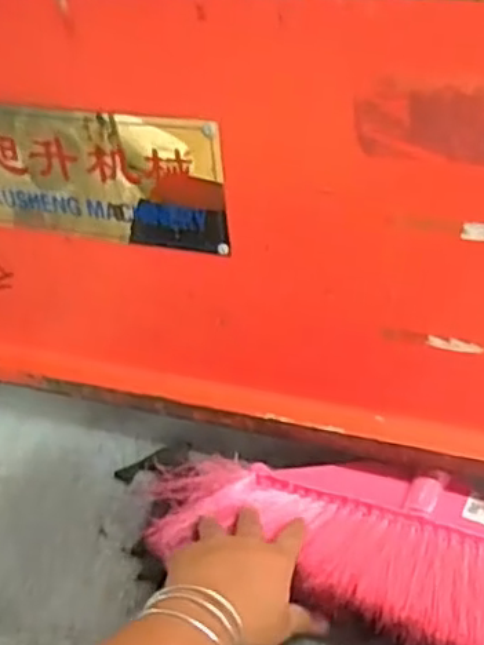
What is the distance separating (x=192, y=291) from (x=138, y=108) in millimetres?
148

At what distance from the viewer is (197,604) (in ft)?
1.544

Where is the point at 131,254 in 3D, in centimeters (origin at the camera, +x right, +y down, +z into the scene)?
(-8.8, -5.3, 66.8)

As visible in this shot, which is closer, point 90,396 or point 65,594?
point 65,594

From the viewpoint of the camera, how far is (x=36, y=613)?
24.18 inches

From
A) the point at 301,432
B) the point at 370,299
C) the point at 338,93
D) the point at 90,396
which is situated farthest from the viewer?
the point at 90,396

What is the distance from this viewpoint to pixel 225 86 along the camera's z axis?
0.547m

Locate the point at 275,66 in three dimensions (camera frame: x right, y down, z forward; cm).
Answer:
(2.1, -15.6, 52.6)

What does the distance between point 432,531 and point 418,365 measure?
13.3cm

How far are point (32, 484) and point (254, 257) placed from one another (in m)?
0.297

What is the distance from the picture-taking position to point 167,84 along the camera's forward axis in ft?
1.845

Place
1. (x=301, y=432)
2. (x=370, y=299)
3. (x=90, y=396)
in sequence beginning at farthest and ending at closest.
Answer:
(x=90, y=396) > (x=301, y=432) > (x=370, y=299)

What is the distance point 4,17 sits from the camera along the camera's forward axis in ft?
1.853

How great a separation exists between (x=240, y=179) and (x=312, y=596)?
0.985 feet

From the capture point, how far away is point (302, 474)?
68.3 cm

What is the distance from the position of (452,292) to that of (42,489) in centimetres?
39.7

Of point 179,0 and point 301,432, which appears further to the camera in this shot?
point 301,432

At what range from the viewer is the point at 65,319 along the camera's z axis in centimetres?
72.9

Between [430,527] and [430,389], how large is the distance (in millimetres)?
111

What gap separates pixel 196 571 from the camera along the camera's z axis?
1.673ft

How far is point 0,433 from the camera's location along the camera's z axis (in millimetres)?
780

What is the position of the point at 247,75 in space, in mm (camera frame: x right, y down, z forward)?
(4, -154, 535)
